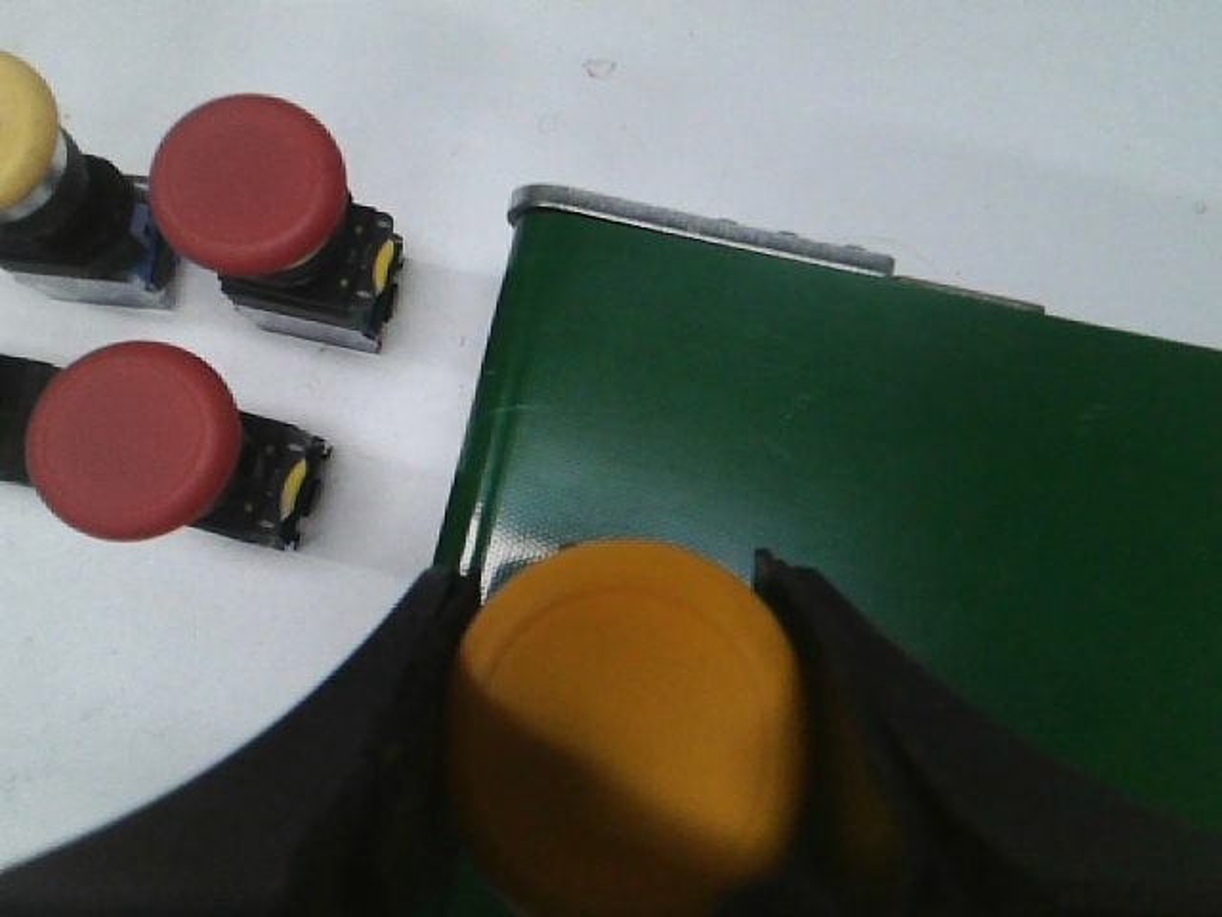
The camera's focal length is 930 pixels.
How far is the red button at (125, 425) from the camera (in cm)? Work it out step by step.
Actual size ≈ 3.7 cm
Endpoints: (90, 354), (177, 528)
Size in pixels = √((177 - 90)² + (528 - 354)²) = 195 px
Distance from the camera = focal length × actual size / size in pixels = 930 × 3.7 / 195 = 17.6 cm
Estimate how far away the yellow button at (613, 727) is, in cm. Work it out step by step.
Actual size ≈ 3.8 cm
Endpoints: (449, 727), (802, 727)
Size in pixels = 802 - 449 = 353 px
Distance from the camera = focal length × actual size / size in pixels = 930 × 3.8 / 353 = 10.0 cm
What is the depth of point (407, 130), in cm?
27.2
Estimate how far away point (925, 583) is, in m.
0.183
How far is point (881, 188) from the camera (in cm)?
27.6
